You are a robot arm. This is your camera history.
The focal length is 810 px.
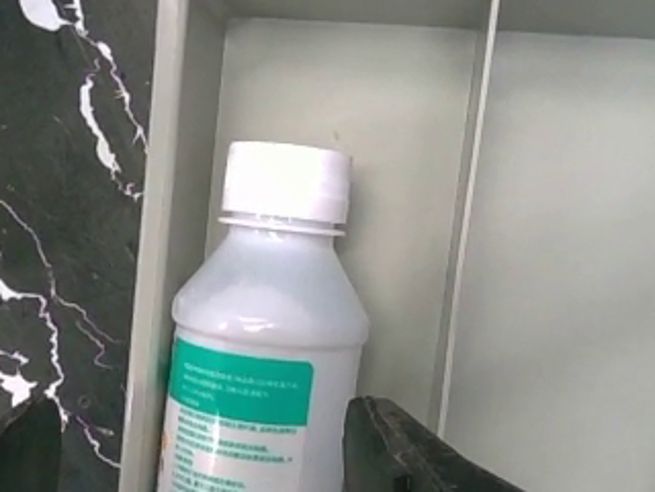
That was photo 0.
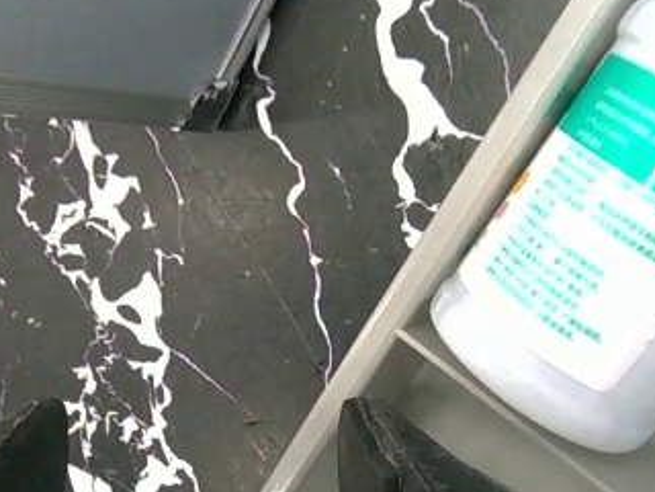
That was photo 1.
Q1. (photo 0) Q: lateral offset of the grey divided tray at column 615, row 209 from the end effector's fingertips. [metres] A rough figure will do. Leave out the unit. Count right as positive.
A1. 0.10

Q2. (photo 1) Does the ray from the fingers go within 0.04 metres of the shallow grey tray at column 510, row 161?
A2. No

